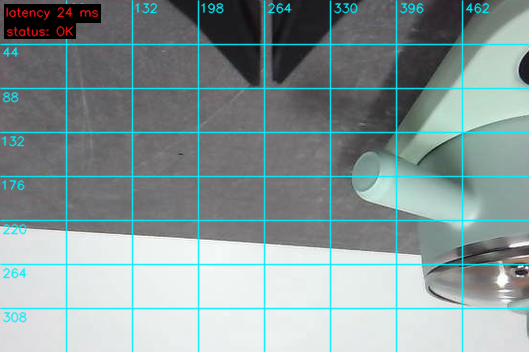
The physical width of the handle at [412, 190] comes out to 28 millimetres.
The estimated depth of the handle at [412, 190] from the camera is 252 millimetres.
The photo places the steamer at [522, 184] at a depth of 265 millimetres.
